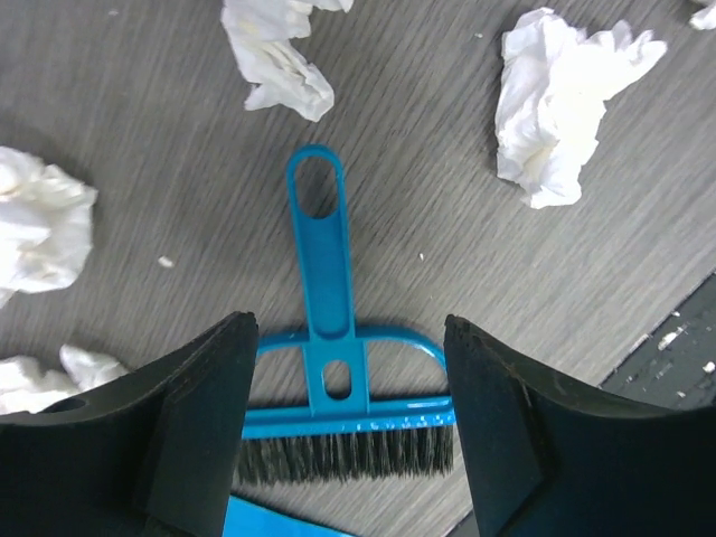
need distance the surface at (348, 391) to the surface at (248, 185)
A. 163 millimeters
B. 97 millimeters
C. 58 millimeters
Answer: B. 97 millimeters
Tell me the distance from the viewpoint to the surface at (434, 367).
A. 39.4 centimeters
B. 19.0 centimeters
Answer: B. 19.0 centimeters
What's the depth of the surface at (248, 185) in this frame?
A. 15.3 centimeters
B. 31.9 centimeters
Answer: A. 15.3 centimeters
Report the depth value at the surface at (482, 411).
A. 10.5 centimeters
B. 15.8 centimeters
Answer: A. 10.5 centimeters
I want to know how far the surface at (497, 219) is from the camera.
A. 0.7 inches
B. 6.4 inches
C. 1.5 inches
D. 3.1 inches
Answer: B. 6.4 inches
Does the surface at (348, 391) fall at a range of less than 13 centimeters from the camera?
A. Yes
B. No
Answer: B. No
